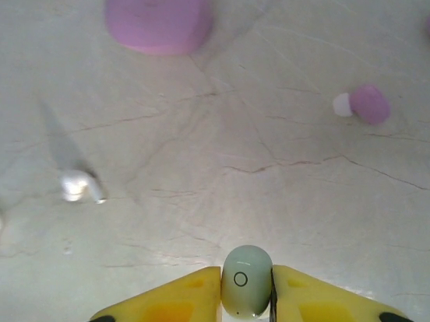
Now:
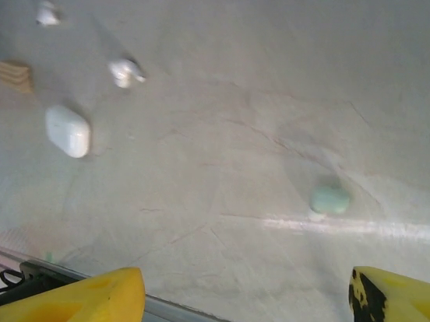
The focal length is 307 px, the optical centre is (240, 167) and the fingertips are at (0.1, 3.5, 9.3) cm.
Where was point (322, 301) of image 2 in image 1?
out of view
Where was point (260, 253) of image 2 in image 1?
out of view
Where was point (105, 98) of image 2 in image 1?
[38, 197]
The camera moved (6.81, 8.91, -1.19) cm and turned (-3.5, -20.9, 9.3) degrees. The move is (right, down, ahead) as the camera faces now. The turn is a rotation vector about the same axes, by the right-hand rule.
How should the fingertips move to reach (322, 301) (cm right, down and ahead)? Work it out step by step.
Same point in image 1: out of view, so can't triangulate
Depth by eye ≈ 19.5 cm
Right of the camera = (x − centre x) × depth / focal length = (322 − 240) × 19.5 / 307 = 5.2 cm
Down from the camera = (y − centre y) × depth / focal length = (301 − 167) × 19.5 / 307 = 8.5 cm
From the fingertips = (right, down, depth) − fingertips = (5.2, 8.5, 19.5) − (0.1, 3.5, 9.3) = (5.1, 5.0, 10.2) cm
Between the fingers? no
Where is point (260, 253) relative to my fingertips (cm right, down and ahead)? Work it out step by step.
Same point in image 1: out of view, so can't triangulate
Depth by eye ≈ 21.6 cm
Right of the camera = (x − centre x) × depth / focal length = (260 − 240) × 21.6 / 307 = 1.4 cm
Down from the camera = (y − centre y) × depth / focal length = (253 − 167) × 21.6 / 307 = 6.1 cm
From the fingertips = (right, down, depth) − fingertips = (1.4, 6.1, 21.6) − (0.1, 3.5, 9.3) = (1.3, 2.6, 12.3) cm
Between the fingers? no
